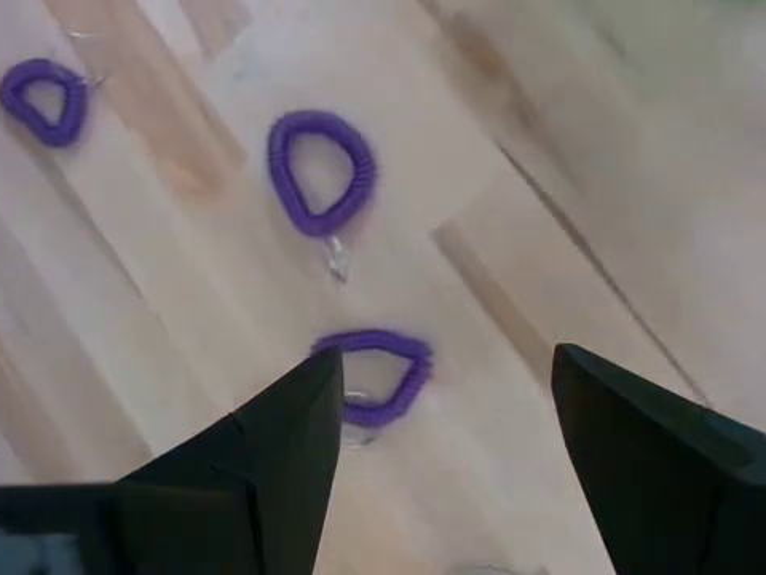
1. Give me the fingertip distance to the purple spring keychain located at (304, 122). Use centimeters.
I estimate 15.8 centimeters.
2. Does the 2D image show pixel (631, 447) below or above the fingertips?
Pixel (631, 447) appears below the fingertips in the 2D image.
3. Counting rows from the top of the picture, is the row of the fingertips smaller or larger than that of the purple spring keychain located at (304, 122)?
The row number is larger for the fingertips.
